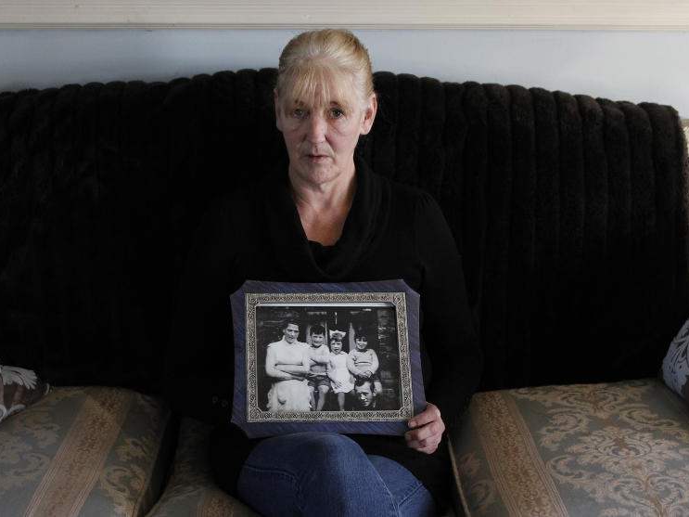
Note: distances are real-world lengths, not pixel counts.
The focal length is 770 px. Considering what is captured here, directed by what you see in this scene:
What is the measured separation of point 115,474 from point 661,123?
1.28 metres

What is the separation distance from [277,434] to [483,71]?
1.00 m

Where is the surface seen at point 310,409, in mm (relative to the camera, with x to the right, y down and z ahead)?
(-60, 262, 1326)

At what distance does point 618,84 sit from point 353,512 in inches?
48.7

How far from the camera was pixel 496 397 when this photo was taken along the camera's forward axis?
1547mm

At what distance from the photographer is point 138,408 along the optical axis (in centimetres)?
154

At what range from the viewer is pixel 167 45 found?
178 cm

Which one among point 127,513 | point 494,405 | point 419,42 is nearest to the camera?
point 127,513

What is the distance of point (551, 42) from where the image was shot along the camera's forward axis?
1.81 metres

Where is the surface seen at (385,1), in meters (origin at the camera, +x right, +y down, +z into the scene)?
(0.09, -0.58, 1.75)

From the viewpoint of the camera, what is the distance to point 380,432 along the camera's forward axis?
52.7 inches

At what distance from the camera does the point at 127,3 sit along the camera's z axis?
67.9 inches

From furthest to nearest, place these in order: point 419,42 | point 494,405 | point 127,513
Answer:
point 419,42 > point 494,405 > point 127,513

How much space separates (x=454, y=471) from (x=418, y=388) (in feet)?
0.54

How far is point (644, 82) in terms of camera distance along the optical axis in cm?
185

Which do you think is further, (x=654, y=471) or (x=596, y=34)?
(x=596, y=34)

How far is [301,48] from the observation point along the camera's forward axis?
1.34 meters

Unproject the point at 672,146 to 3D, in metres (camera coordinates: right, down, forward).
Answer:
(0.67, -0.23, 1.61)

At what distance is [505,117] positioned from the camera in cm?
160

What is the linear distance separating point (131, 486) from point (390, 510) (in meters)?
0.47

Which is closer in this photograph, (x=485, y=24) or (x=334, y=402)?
(x=334, y=402)

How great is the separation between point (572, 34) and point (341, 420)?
1077 mm

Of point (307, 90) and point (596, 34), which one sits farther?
point (596, 34)
